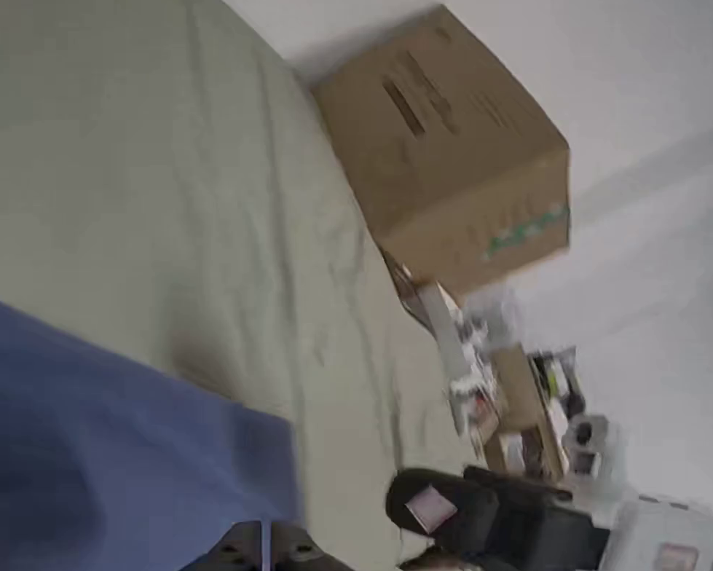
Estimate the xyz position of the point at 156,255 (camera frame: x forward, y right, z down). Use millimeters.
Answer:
(263, -136, -24)

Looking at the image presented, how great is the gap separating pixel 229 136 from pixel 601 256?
9.063 feet

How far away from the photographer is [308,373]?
38.3 cm

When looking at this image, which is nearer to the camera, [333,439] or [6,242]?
[6,242]

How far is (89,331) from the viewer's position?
0.609ft

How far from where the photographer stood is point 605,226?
2270mm

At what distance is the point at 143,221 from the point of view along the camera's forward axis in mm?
265

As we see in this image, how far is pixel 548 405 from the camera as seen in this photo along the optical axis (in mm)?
2326

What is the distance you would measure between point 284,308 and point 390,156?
27.83 inches

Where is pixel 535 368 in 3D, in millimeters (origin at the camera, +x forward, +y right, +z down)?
(2472, 1150, 480)

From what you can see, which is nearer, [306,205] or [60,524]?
[60,524]

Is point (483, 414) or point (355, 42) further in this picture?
point (483, 414)

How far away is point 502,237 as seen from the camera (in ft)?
3.55

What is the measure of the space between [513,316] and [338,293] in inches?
44.10

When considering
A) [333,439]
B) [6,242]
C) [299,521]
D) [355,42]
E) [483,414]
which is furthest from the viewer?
[483,414]

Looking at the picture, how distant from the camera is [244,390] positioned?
0.28 meters

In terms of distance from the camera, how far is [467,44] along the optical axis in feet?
3.31

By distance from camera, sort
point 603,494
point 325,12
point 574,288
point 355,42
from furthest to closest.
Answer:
1. point 574,288
2. point 355,42
3. point 325,12
4. point 603,494

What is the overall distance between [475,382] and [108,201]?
43.52 inches

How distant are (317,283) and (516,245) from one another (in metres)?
0.81

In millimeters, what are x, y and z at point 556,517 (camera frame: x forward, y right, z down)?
(175, 108, 110)

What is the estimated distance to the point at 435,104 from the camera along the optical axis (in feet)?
3.25

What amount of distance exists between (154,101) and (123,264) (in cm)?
21.5
